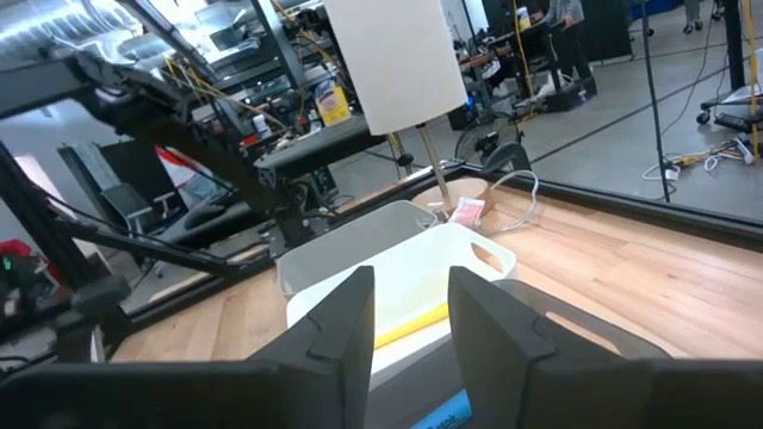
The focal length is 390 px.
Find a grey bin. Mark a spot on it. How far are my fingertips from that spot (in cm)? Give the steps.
Where the fingertips would meet: at (415, 284), depth ≈ 10.9 cm
Grey bin: at (361, 238), depth ≈ 53.2 cm
Ahead = object depth - fingertip depth = 53.2 - 10.9 = 42.3 cm
Right of the fingertips ≈ -3.3 cm
Down from the fingertips ≈ 1.0 cm
Total distance = √(ahead² + right² + down²) = √(42.3² + (-3.3)² + 1.0²) = 42.4 cm
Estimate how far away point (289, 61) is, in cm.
109.4
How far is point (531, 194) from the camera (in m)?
0.60
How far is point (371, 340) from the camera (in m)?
0.09
